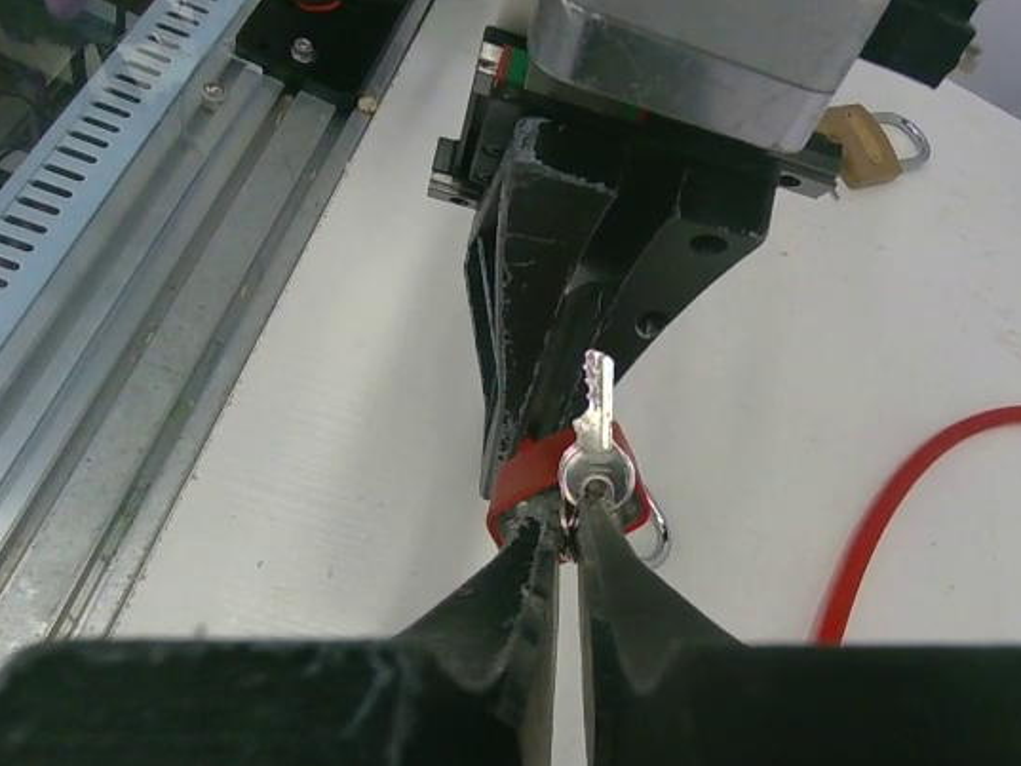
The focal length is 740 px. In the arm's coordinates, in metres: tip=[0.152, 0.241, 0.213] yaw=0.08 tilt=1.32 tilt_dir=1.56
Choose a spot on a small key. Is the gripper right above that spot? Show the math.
Small key: at (594, 460)
Going straight down, the gripper lands at: (415, 645)
Gap right in the image ≈ 0.004 m
Gap up in the image ≈ 0.012 m
Image right, in the arm's axes = (cos(yaw), sin(yaw)) = (cos(0.08), sin(0.08)) = (0.997, 0.080)
Image up, in the arm's axes = (-sin(yaw), cos(yaw)) = (-0.080, 0.997)
Move = gap right × image right + gap up × image up = 0.004 × (0.997, 0.080) + 0.012 × (-0.080, 0.997) = (0.003, 0.012) m
New position = tip + move = (0.152, 0.241) + (0.003, 0.012) = (0.155, 0.253) m
Distance to move = √(0.003² + 0.012²) = 0.012 m
Lined up (within 0.02 m)? 0.012 < 0.02, so yes
